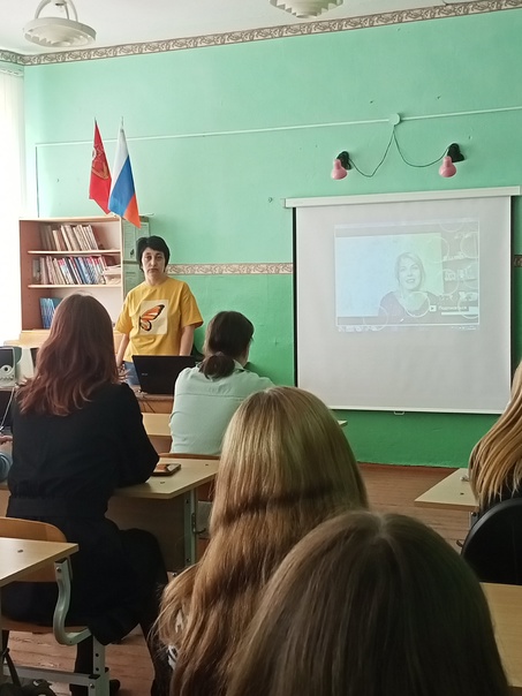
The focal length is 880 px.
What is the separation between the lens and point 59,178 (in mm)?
7363

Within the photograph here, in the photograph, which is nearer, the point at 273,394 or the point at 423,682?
the point at 423,682

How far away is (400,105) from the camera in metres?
6.29

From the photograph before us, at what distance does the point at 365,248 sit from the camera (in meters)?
6.45

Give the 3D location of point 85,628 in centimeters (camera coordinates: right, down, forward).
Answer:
(-50, 80, 251)

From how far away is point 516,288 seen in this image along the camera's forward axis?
610 centimetres

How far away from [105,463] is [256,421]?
1.27 metres

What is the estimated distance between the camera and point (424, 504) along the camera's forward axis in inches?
102

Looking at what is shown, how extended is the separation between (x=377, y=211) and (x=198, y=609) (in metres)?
5.27

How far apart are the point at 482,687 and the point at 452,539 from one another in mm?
4166

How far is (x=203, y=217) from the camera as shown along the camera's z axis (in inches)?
272

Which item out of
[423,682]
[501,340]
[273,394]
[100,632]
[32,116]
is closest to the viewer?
[423,682]

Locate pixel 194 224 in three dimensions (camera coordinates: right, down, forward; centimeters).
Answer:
(-53, -97, 694)

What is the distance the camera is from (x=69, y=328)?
267 cm

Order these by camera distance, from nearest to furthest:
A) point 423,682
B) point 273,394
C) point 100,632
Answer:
1. point 423,682
2. point 273,394
3. point 100,632

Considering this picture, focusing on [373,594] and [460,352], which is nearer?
[373,594]

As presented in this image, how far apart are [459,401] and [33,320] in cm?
348

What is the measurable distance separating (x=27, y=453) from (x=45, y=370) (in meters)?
0.26

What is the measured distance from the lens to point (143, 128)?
7.05 meters

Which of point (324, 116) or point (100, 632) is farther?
point (324, 116)

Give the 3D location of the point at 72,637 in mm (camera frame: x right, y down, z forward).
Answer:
(-525, 804, 2451)

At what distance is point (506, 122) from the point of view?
6020mm

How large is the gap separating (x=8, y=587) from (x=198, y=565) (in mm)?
1235
